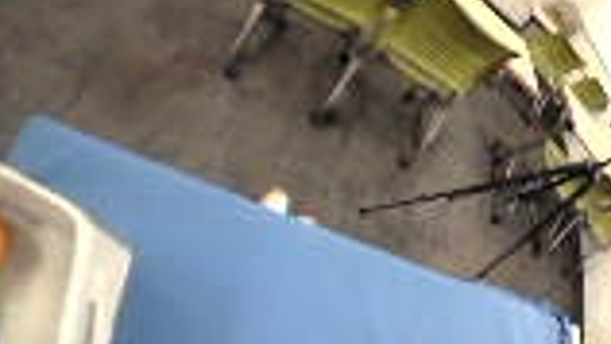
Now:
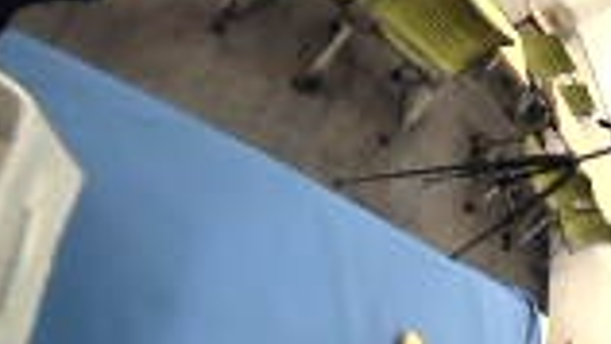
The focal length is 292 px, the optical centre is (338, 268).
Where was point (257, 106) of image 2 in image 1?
[278, 146]
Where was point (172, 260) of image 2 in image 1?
[218, 322]
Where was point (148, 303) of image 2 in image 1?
out of view
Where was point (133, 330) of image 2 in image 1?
out of view
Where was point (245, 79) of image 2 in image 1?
[263, 121]
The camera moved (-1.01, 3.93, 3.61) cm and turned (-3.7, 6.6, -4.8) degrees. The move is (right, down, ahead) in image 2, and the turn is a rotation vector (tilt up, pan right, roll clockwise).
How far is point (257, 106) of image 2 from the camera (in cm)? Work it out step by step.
Match in image 1: (278, 146)
Lens distortion: too large to triangulate
Depth by eye ≈ 103.8 cm
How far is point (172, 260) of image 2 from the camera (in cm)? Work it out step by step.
Match in image 1: (218, 322)
Lens distortion: too large to triangulate
Depth by eye ≈ 28.8 cm
